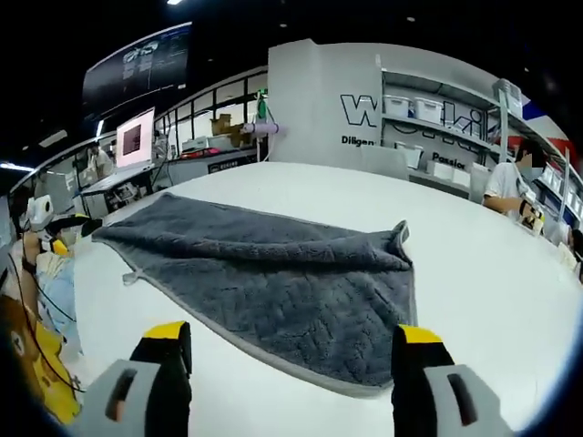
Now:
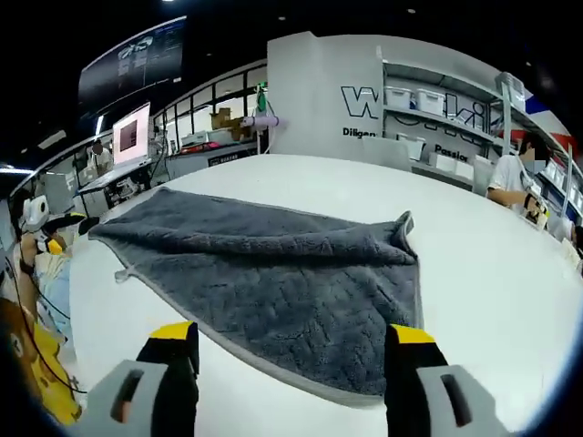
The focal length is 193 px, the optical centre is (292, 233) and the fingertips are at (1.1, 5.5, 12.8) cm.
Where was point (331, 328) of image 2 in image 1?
[333, 327]
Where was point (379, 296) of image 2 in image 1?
[376, 299]
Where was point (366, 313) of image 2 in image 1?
[365, 314]
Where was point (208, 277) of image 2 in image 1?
[218, 280]
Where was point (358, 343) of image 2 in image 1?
[358, 340]
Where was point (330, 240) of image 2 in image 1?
[332, 248]
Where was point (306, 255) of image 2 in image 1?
[310, 261]
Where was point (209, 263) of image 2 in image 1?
[219, 268]
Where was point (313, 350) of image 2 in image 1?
[318, 347]
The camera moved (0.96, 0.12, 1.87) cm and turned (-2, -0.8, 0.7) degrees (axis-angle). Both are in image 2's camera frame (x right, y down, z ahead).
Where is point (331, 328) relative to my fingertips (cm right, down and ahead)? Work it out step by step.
In image 1: (333, 327)
Lens distortion: too large to triangulate
Depth ≈ 15.1 cm
Right of the camera ≈ 3.3 cm
Down from the camera ≈ 8.3 cm
Offset = (right, down, depth) - fingertips = (3.3, 8.3, 15.1) - (1.1, 5.5, 12.8) = (2.2, 2.8, 2.3) cm
Between the fingers? no
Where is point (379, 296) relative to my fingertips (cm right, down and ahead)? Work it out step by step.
In image 1: (376, 299)
Lens distortion: too large to triangulate
Depth ≈ 17.4 cm
Right of the camera ≈ 8.8 cm
Down from the camera ≈ 6.4 cm
Offset = (right, down, depth) - fingertips = (8.8, 6.4, 17.4) - (1.1, 5.5, 12.8) = (7.7, 0.9, 4.6) cm
Between the fingers? no
